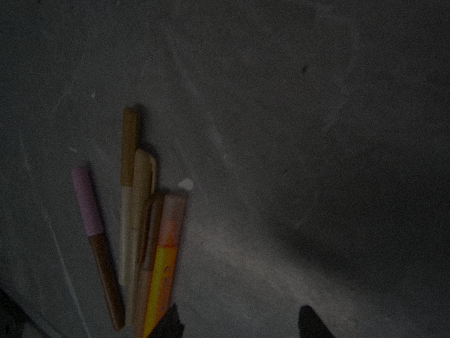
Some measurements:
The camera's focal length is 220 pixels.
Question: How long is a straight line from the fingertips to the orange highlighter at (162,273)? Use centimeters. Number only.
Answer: 9.3

